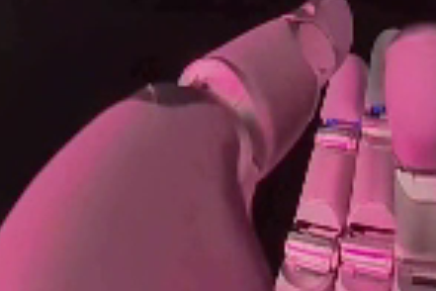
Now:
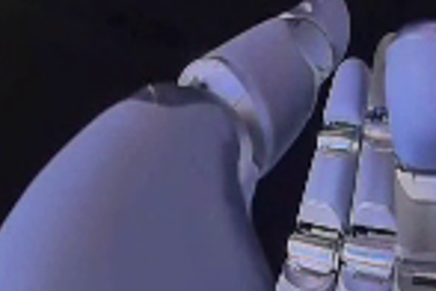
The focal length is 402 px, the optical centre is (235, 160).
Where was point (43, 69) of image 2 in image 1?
[58, 43]
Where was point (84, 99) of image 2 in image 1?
[101, 69]
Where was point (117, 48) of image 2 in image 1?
[132, 18]
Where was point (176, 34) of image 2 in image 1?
out of view
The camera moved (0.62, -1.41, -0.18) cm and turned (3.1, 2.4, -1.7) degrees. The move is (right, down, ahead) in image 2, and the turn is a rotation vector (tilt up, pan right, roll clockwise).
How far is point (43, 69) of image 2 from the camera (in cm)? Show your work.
Same point in image 1: (58, 43)
Lens distortion: too large to triangulate
Depth by eye ≈ 84.0 cm
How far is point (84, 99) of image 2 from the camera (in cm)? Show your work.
Same point in image 1: (101, 69)
Lens distortion: too large to triangulate
Depth by eye ≈ 78.4 cm
